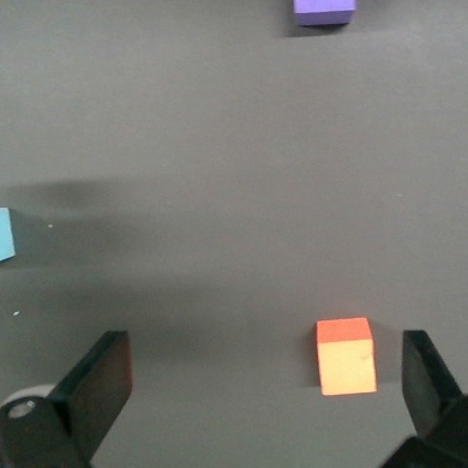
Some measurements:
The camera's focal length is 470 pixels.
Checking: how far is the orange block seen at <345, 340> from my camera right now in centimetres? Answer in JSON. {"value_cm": 52.3}
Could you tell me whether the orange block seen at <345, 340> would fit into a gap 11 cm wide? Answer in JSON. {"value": true}
